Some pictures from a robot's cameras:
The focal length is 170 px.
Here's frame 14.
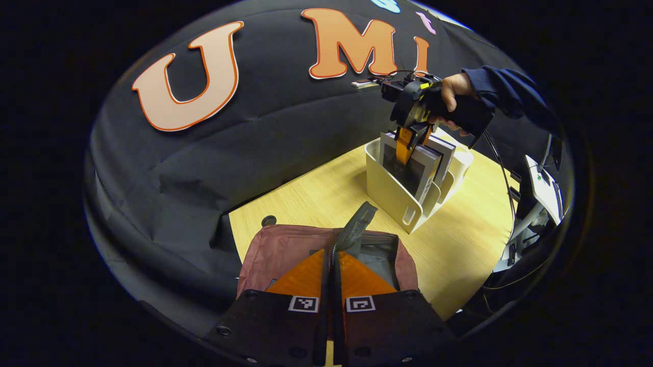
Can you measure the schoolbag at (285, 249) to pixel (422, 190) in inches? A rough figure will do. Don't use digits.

Thirteen inches.

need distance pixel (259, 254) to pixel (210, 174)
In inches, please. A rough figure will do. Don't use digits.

Twelve inches.

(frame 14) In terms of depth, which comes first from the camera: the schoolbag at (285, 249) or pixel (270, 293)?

Pixel (270, 293).

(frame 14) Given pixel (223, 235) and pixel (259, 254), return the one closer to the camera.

Pixel (259, 254).

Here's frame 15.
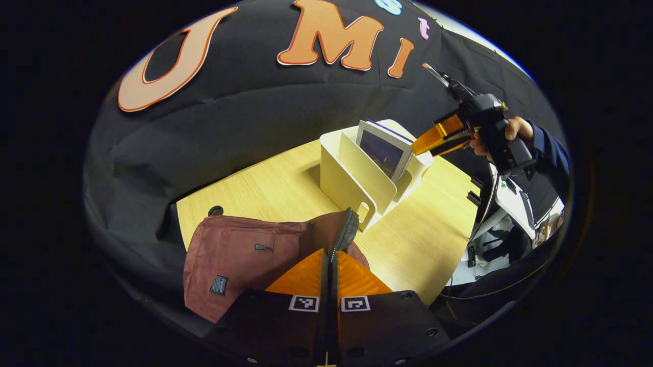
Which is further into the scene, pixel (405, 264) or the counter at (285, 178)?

The counter at (285, 178).

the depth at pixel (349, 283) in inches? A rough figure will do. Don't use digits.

Three inches.

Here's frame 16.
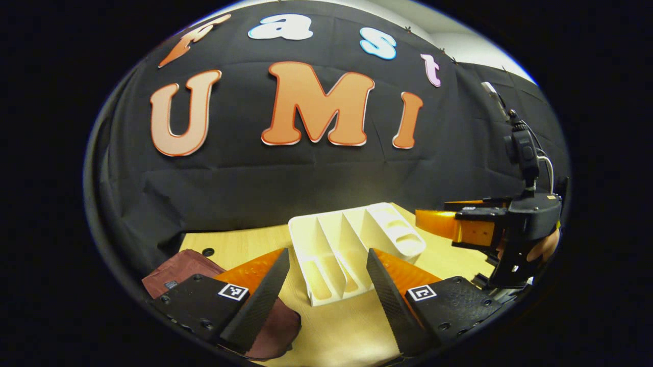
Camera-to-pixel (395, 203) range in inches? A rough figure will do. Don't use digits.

Thirty-three inches.

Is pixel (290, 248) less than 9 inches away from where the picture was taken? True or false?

False.

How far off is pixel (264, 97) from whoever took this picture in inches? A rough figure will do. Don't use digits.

Fifteen inches.

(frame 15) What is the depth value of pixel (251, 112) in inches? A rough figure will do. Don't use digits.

Fourteen inches.

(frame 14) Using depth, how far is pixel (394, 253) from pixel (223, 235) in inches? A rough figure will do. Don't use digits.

Twenty-one inches.

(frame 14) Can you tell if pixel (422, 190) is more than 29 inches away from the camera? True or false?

False.

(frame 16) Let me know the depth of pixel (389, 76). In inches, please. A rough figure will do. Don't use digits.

Nineteen inches.

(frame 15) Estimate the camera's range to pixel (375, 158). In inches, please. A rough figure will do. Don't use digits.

Sixteen inches.

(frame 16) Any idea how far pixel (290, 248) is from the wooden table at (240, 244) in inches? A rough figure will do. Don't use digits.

Eight inches.

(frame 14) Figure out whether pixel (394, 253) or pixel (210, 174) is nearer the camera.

Pixel (394, 253).

